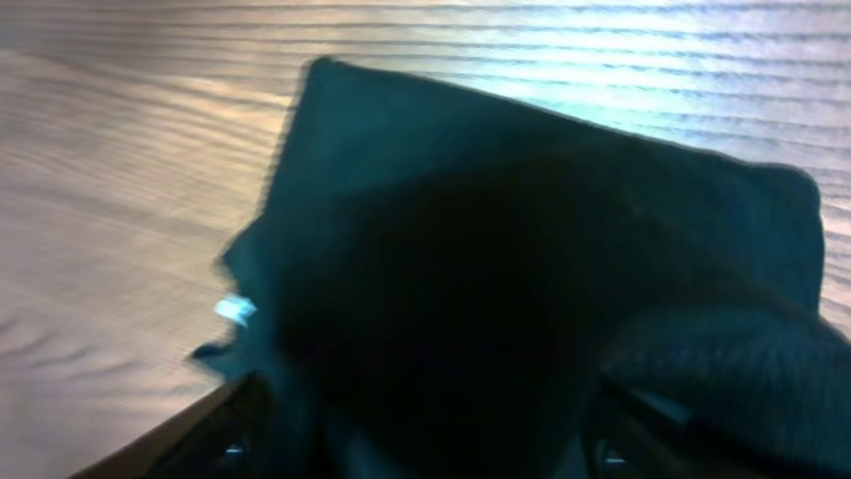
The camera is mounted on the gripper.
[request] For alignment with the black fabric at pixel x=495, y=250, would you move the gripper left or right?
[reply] right
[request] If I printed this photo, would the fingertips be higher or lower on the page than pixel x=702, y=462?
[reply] higher
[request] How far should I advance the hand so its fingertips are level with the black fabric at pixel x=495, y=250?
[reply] 9.7 centimetres
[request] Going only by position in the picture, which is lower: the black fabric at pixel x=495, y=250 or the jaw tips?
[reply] the jaw tips
